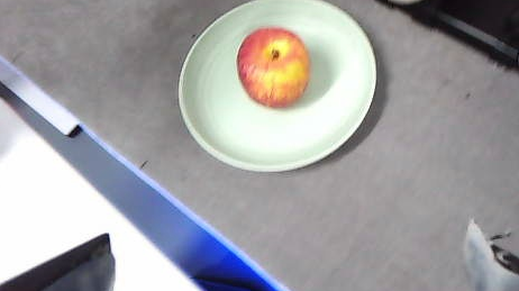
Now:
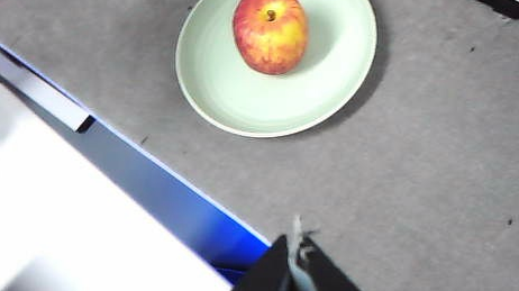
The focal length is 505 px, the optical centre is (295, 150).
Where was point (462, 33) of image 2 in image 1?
[458, 79]
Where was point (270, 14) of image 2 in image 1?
[274, 53]
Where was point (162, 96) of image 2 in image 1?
[163, 121]
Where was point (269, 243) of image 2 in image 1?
[264, 274]
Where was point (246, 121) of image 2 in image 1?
[246, 153]
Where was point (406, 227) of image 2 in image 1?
[398, 266]
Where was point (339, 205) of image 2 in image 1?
[334, 240]
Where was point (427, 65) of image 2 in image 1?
[424, 108]
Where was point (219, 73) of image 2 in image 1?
[221, 103]
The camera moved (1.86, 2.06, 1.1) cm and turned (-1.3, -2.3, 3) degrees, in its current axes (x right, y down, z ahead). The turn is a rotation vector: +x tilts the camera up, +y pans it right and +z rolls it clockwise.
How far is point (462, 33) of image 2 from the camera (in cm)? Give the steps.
In image 1: (458, 79)
Lens distortion: small
With the camera's turn undone = (458, 79) rotated by (1.3, 2.3, -3) degrees = (477, 57)
Disparity in y = 57 - 33 = 24 px
Pixels from centre = 57 - 150 = -93 px
Depth = (focal length · move down - pixels from centre · move ahead) / disparity = (505 · 2.06 - (-93) · 1.1) / 24 = (1040.3 - (-102.3)) / 24 = 1142.6 / 24 = 47.6 cm
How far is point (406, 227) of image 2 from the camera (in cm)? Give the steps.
In image 1: (398, 266)
Lens distortion: small
With the camera's turn undone = (398, 266) rotated by (1.3, 2.3, -3) degrees = (424, 249)
Disparity in y = 249 - 227 = 22 px
Pixels from centre = 249 - 150 = 99 px
Depth = (focal length · move down - pixels from centre · move ahead) / disparity = (505 · 2.06 - 99 · 1.1) / 22 = (1040.3 - 108.9) / 22 = 931.4 / 22 = 42.3 cm
